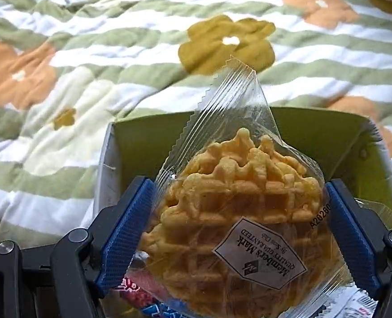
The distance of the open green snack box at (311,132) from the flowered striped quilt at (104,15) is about 28.0 in.
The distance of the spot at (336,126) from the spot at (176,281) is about 8.8 in.
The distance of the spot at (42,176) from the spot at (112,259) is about 19.9 in.
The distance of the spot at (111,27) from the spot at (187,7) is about 9.4 in.
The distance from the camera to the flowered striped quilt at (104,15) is 27.9 in.
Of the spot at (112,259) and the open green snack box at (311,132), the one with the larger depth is the open green snack box at (311,132).
